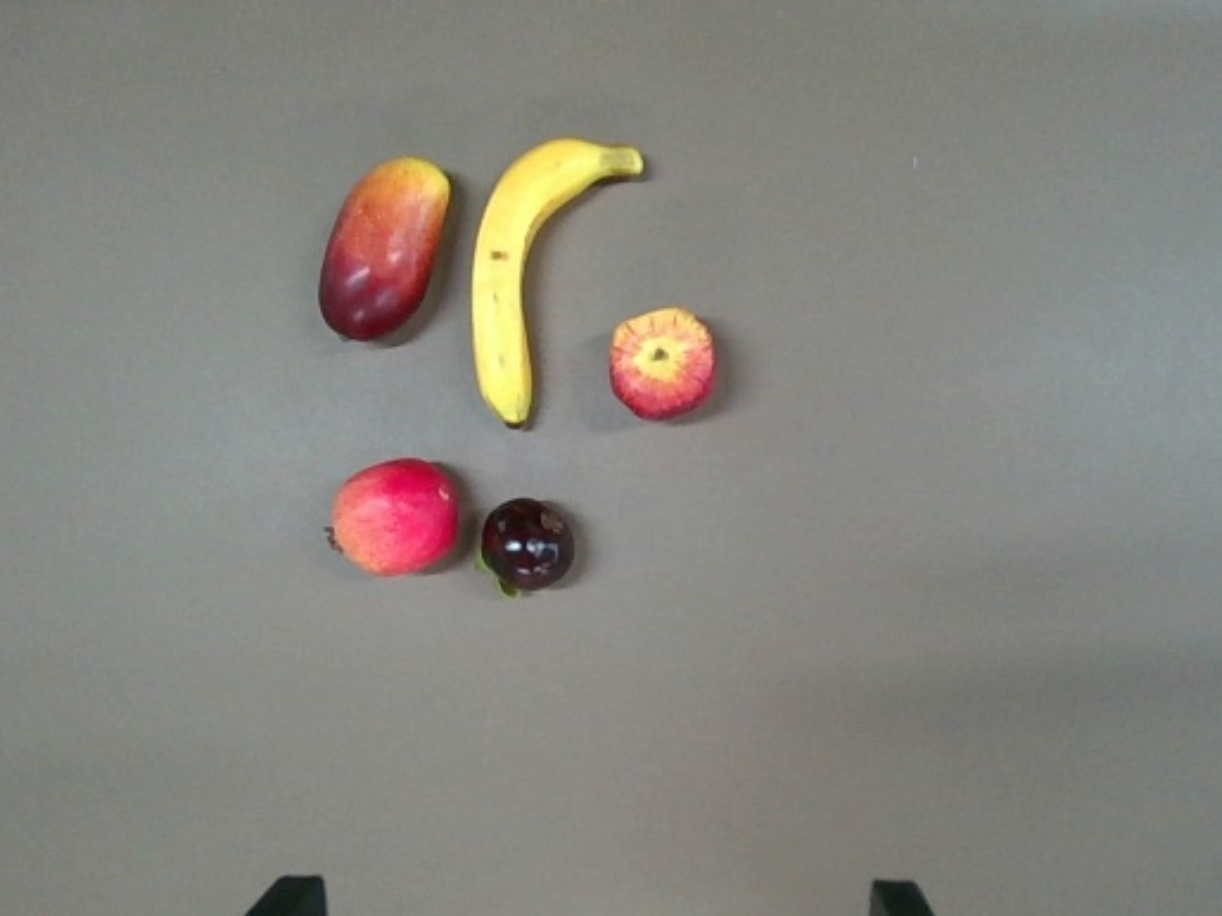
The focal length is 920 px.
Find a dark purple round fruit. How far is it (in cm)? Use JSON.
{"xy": [530, 539], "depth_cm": 58.3}
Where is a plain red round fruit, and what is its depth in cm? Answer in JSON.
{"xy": [392, 528], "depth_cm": 57.6}
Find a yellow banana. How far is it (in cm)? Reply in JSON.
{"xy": [549, 176], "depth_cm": 58.0}
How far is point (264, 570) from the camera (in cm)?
64.9
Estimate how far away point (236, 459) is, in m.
0.642
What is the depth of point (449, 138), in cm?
61.1
